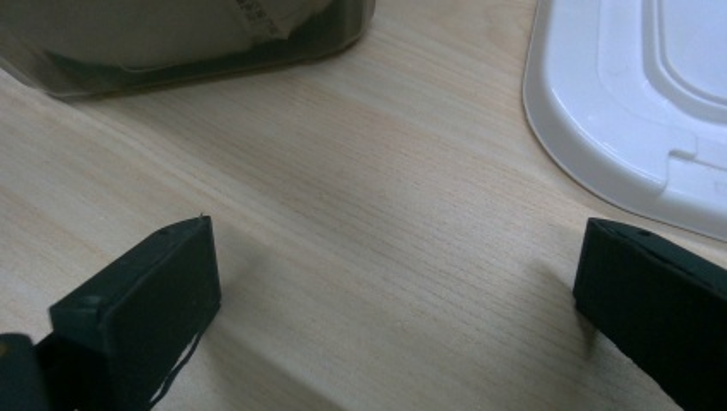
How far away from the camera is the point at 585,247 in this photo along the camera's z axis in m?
0.081

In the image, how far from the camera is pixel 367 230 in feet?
0.346

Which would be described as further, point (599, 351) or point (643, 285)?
point (599, 351)

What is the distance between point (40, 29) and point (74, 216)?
0.166 ft

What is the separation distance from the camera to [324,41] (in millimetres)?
127

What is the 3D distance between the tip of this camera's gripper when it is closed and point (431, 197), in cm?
1.4

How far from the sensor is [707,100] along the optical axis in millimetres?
115

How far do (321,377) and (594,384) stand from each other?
0.064 meters

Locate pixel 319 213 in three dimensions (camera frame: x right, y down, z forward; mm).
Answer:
(-12, 2, 108)

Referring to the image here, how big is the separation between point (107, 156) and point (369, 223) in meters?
0.086

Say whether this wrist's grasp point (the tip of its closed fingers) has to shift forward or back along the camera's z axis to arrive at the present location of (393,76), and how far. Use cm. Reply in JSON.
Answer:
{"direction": "forward", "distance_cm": 2.0}

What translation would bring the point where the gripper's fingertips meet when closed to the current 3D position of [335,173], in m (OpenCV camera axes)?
(-0.017, -0.016, 0.001)

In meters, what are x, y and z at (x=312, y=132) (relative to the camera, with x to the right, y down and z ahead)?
(-0.016, -0.024, 0.121)

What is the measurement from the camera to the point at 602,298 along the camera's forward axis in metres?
0.077

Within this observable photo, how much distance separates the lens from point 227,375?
88mm

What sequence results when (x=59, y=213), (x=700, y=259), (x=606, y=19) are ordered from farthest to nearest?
1. (x=606, y=19)
2. (x=59, y=213)
3. (x=700, y=259)

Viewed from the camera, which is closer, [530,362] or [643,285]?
[643,285]

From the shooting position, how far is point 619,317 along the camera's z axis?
0.072 meters

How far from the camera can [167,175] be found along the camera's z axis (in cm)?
11.4

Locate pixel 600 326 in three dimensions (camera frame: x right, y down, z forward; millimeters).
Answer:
(51, 26, 78)

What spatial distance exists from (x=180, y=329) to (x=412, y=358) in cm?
5.2

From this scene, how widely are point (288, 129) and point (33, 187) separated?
79 mm

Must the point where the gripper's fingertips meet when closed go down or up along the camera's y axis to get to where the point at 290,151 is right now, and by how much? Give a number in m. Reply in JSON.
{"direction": "up", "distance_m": 0.023}

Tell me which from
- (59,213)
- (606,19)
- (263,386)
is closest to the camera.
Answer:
(263,386)

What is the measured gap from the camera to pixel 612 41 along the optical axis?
0.125 m

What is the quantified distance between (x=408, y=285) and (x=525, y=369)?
0.111 feet
